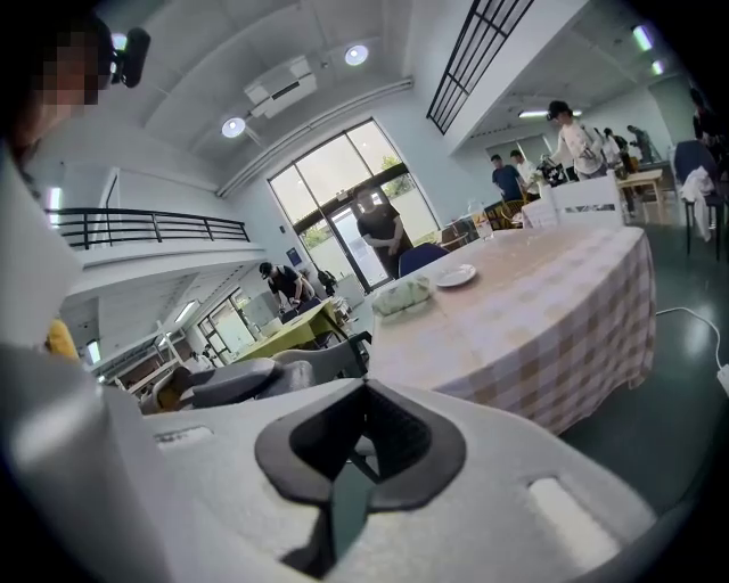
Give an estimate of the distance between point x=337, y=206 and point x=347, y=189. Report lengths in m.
0.52 m

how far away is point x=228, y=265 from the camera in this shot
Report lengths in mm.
Somewhere near 3353 mm.

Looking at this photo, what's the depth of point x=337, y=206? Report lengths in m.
Depth: 4.10 m.

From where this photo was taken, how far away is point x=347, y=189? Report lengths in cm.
Looks like 402 cm.

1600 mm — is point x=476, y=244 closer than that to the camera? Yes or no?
yes

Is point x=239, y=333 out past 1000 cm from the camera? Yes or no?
no

